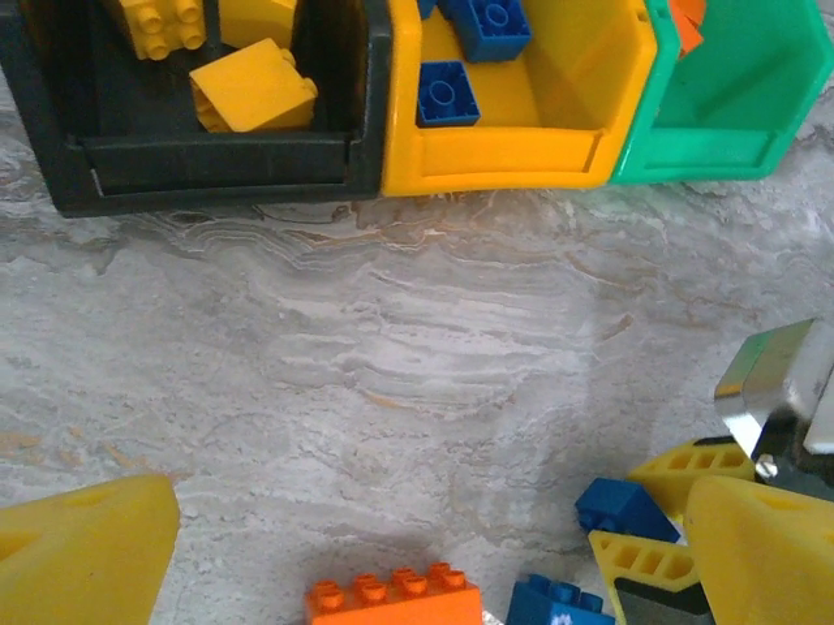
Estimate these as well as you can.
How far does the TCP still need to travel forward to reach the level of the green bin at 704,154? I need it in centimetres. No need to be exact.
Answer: I'd say 22 centimetres.
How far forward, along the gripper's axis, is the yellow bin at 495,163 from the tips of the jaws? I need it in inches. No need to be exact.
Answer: 7 inches from the fingertips.
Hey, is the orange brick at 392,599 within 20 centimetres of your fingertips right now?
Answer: Yes.
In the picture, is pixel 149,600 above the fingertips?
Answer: No.
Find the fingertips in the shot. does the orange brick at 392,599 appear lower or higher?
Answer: In the shot, the orange brick at 392,599 appears lower than the fingertips.
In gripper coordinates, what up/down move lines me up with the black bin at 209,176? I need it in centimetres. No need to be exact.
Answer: You'd move 4 centimetres up.
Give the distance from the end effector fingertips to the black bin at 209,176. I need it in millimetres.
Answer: About 155 millimetres.
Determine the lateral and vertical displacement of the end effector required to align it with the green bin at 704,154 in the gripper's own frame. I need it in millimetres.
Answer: Shift 148 millimetres to the right and 31 millimetres up.
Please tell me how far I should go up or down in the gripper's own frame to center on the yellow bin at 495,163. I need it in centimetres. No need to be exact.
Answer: It's 3 centimetres up in the gripper's frame.
